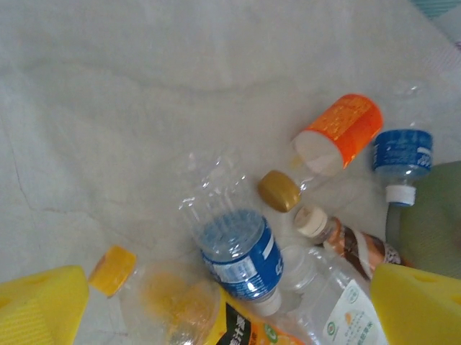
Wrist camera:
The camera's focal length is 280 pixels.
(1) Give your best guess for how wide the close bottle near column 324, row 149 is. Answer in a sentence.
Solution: A grasp on the close bottle near column 324, row 149 requires a jaw opening of about 0.055 metres.
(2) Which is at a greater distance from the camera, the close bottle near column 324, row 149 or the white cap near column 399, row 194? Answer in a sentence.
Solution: Of the close bottle near column 324, row 149 and the white cap near column 399, row 194, the one sitting further away is the white cap.
